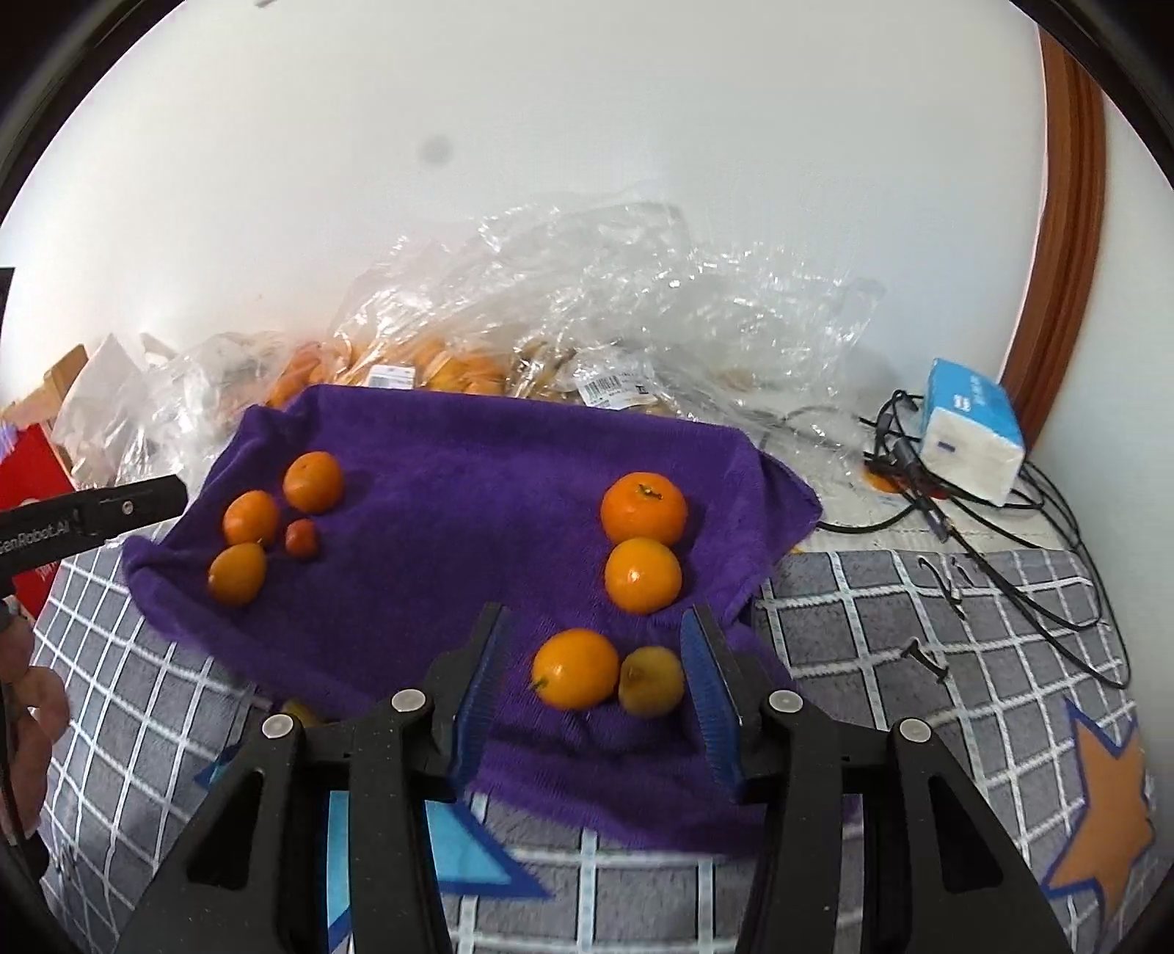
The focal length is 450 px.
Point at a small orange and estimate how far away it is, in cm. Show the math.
Pixel: (642, 574)
Opposite edges: (604, 576), (682, 576)
Span in the image = 682 - 604 = 78 px
True span ≈ 3.3 cm
Depth = focal length · true span / span in the image = 450 · 3.3 / 78 = 19.0 cm
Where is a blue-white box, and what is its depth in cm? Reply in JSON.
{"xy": [972, 439], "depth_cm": 24.9}
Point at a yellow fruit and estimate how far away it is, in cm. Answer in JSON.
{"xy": [650, 674], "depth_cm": 15.7}
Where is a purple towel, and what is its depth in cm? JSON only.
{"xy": [470, 501], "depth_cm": 25.8}
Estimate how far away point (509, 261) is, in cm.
32.7
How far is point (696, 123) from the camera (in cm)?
26.5
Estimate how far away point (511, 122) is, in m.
0.27
